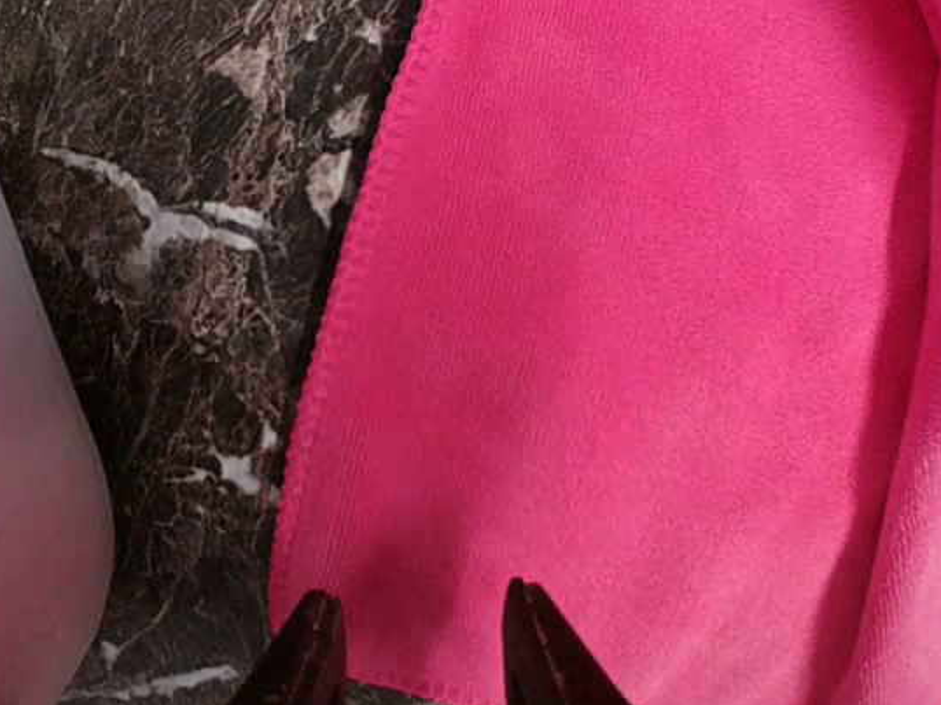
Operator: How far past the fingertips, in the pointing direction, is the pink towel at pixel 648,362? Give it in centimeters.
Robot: 3
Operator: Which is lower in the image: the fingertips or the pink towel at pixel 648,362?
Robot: the fingertips
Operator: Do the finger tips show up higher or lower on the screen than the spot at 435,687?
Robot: higher
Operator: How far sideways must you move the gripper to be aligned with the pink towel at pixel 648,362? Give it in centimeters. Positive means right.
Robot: 4
